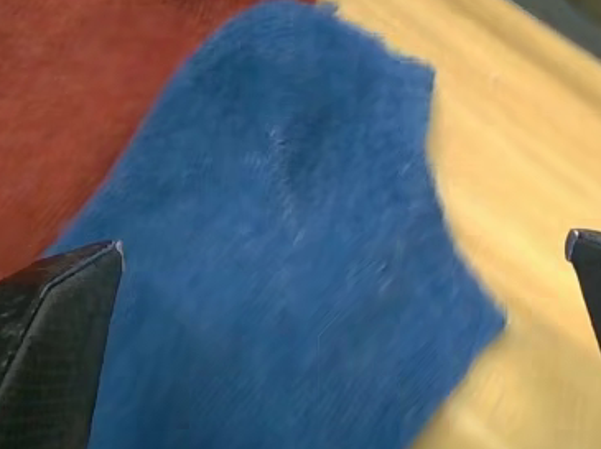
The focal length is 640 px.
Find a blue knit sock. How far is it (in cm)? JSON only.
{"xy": [300, 319], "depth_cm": 11.9}
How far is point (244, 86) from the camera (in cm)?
13.8
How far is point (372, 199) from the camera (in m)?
0.134
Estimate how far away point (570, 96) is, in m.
0.153
